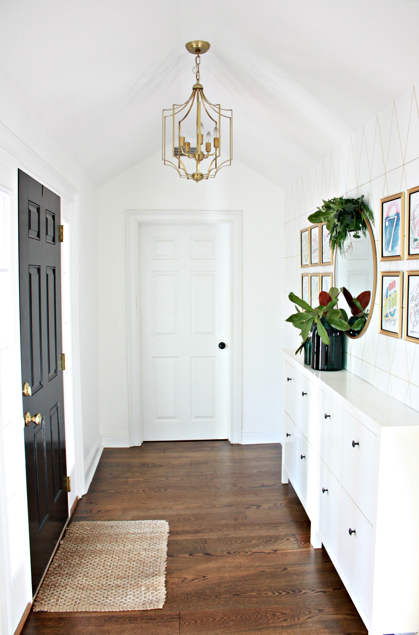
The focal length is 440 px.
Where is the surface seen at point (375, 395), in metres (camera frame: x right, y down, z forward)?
(0.78, 0.36, 2.05)

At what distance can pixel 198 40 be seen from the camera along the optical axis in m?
2.13

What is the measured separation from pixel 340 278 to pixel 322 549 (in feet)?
5.11

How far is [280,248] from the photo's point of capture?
399 cm

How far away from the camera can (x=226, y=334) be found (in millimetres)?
4102

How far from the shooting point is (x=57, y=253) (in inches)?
103

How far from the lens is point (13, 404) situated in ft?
6.39

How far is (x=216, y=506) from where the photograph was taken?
2934mm

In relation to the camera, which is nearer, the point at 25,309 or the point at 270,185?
the point at 25,309

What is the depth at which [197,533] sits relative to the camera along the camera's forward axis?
2617mm

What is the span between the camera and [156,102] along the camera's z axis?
277 centimetres

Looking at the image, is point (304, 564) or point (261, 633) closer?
point (261, 633)

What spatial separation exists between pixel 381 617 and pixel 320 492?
2.45ft

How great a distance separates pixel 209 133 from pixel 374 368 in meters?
1.39

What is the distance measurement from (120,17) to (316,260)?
1.87 m

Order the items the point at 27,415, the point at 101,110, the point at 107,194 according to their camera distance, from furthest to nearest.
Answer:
1. the point at 107,194
2. the point at 101,110
3. the point at 27,415

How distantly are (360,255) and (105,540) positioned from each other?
2155mm

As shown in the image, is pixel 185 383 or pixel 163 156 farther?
pixel 185 383

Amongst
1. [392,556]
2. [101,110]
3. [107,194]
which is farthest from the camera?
[107,194]

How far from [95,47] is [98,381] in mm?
2726

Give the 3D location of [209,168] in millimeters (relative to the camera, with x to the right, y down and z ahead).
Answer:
(0, -681, 2006)

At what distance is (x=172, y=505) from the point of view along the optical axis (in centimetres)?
295

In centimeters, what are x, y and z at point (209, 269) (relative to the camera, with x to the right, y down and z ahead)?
(0, -45, 404)
